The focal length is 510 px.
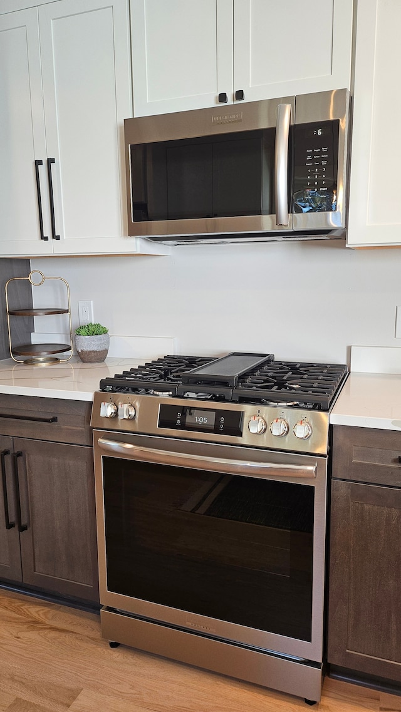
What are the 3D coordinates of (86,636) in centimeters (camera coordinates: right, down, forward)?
(-43, 105, 192)

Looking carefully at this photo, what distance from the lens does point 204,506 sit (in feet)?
5.37

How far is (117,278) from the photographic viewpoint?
95.9 inches

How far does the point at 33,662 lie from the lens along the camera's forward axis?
70.5 inches

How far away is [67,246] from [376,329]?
1287 millimetres

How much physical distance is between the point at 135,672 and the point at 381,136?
1.93 metres

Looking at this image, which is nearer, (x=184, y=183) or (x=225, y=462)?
(x=225, y=462)

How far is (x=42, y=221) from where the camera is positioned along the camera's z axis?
2.14 m

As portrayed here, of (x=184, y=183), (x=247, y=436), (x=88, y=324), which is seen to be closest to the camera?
(x=247, y=436)

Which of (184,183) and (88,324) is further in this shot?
(88,324)

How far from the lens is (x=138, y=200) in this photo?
1935 millimetres

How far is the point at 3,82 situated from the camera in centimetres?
213

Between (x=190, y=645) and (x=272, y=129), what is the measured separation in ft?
5.70

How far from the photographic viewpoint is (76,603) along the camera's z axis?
2.05 m

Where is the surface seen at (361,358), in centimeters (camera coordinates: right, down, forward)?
(63, 1, 202)

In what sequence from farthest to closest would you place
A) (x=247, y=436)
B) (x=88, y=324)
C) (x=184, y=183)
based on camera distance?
(x=88, y=324) > (x=184, y=183) > (x=247, y=436)

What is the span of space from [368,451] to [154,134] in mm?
1317

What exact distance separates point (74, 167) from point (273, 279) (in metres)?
0.92

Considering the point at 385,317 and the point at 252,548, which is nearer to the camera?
the point at 252,548

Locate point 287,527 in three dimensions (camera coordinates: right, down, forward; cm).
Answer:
(26, 51, 154)

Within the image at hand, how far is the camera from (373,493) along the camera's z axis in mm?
1470

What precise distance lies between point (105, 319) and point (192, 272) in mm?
515

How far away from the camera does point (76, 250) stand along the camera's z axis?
2113 millimetres
